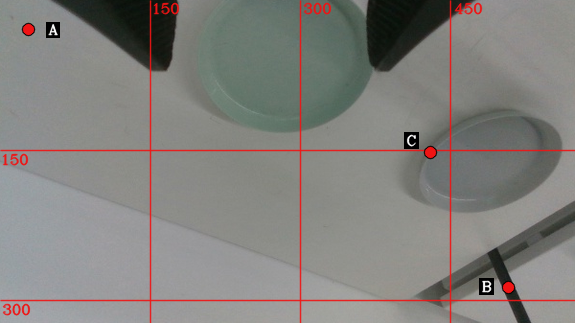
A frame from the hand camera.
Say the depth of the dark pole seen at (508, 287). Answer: 28.9 inches
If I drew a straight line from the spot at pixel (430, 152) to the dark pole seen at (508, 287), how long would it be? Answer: 13.3 inches
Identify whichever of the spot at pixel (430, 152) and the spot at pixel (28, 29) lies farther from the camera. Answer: The spot at pixel (430, 152)
